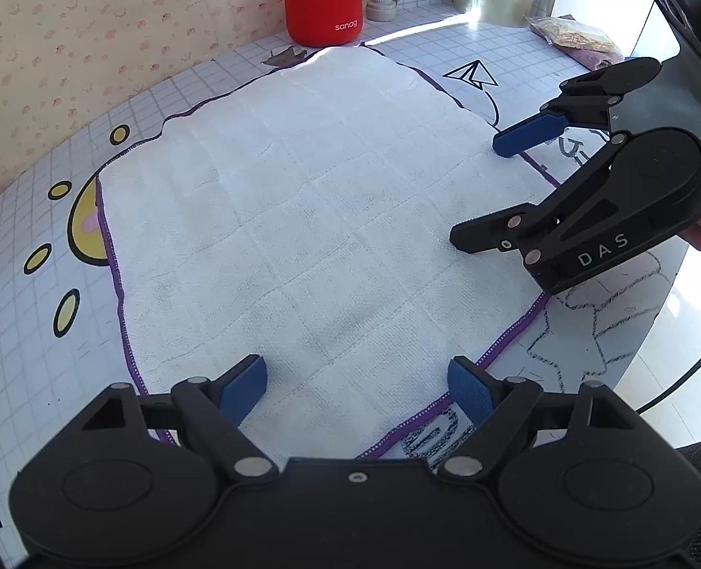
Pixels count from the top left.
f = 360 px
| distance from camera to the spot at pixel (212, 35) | 280 mm. |
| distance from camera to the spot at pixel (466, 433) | 146 mm. |
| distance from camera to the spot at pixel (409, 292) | 177 mm. |
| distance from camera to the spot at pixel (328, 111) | 244 mm. |
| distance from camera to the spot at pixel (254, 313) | 172 mm. |
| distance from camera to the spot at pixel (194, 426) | 73 mm. |
